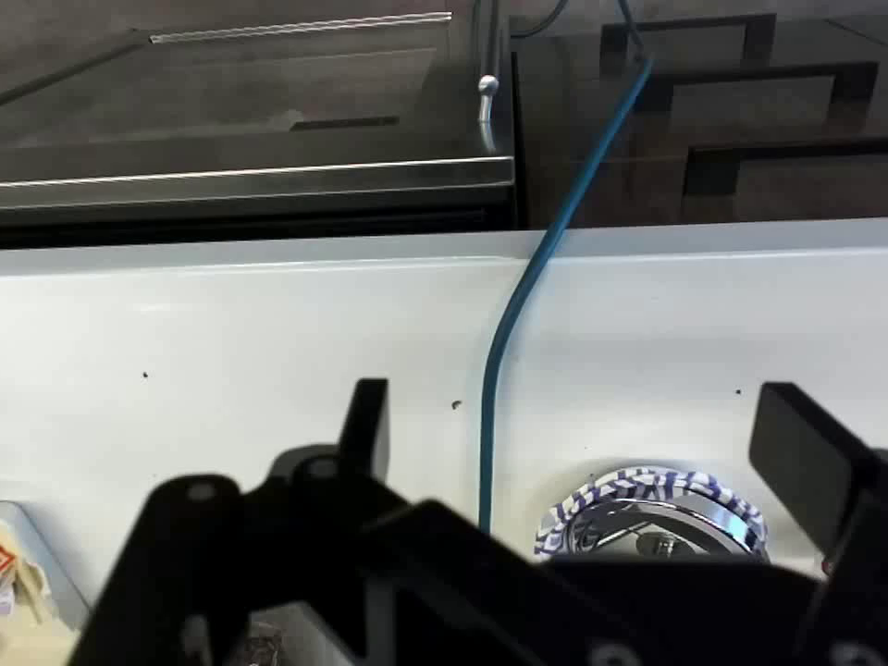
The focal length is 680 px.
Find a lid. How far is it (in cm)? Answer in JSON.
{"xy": [668, 524], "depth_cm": 41.6}
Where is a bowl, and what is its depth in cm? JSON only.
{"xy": [649, 480], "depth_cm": 41.9}
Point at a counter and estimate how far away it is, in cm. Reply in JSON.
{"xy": [307, 343], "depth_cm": 42.9}
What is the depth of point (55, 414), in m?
0.479
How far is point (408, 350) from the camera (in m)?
0.425
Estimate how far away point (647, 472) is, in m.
0.421
